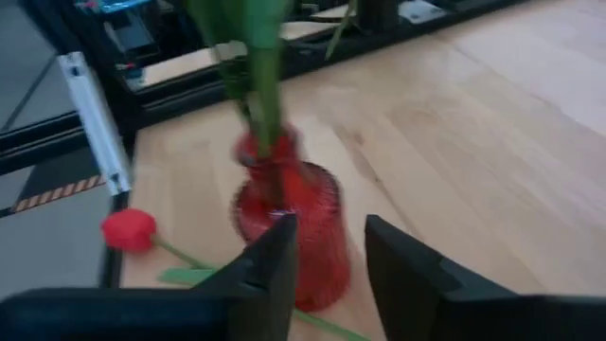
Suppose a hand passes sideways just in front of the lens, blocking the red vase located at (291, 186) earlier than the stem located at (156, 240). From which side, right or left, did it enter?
Right
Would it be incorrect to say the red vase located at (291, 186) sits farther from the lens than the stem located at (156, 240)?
Yes
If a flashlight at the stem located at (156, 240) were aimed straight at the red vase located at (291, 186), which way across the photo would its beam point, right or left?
Right
